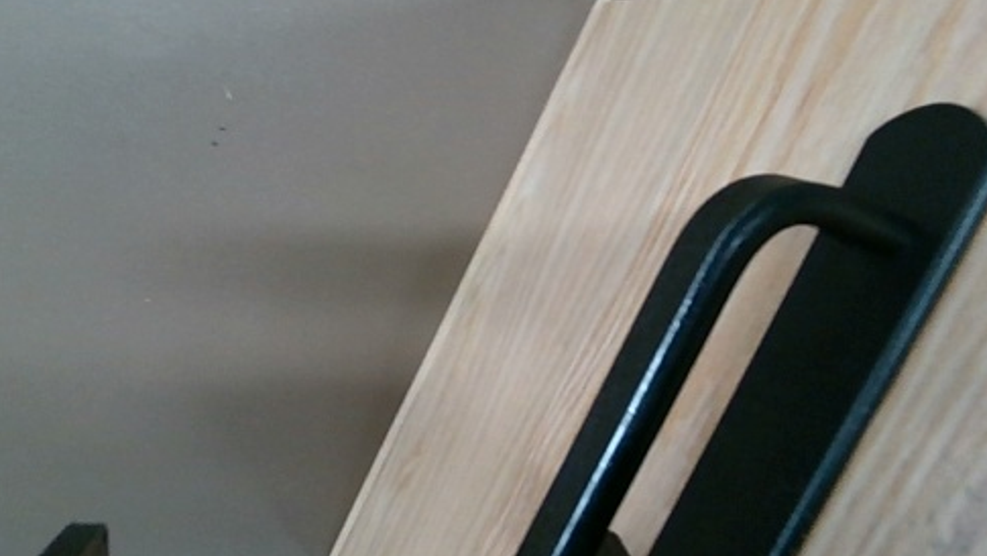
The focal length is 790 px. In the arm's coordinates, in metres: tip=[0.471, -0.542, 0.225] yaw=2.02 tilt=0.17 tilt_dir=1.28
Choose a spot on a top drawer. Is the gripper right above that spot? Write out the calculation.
Top drawer: at (652, 216)
Where the gripper would land: (302, 228)
Error right in the picture ≈ 0.101 m
Error up in the picture ≈ 0.038 m
Picture right, in the arm's axes = (cos(yaw), sin(yaw)) = (cos(2.02), sin(2.02)) = (-0.434, 0.901)
Picture up, in the arm's axes = (-sin(yaw), cos(yaw)) = (-0.901, -0.434)
Move = error right · picture right + error up · picture up = 0.101 · (-0.434, 0.901) + 0.038 · (-0.901, -0.434) = (-0.078, 0.075) m
Target = tip + move = (0.471, -0.542) + (-0.078, 0.075) = (0.393, -0.467) m
Distance to move = √((-0.078)² + 0.075²) = 0.108 m
Lined up (within 0.02 m)? 0.108 ≥ 0.02, so no
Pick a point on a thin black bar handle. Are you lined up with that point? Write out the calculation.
Thin black bar handle: at (692, 339)
Where the gripper would land: (302, 228)
Error right in the picture ≈ 0.054 m
Error up in the picture ≈ 0.048 m, ignoring height (the point only appears below the landing spot because of the viewpoint)
Picture right, in the arm's axes = (cos(yaw), sin(yaw)) = (cos(2.02), sin(2.02)) = (-0.434, 0.901)
Picture up, in the arm's axes = (-sin(yaw), cos(yaw)) = (-0.901, -0.434)
Move = error right · picture right + error up · picture up = 0.054 · (-0.434, 0.901) + 0.048 · (-0.901, -0.434) = (-0.067, 0.028) m
Target = tip + move = (0.471, -0.542) + (-0.067, 0.028) = (0.404, -0.514) m
Distance to move = √((-0.067)² + 0.028²) = 0.073 m
Lined up (within 0.02 m)? 0.073 ≥ 0.02, so no
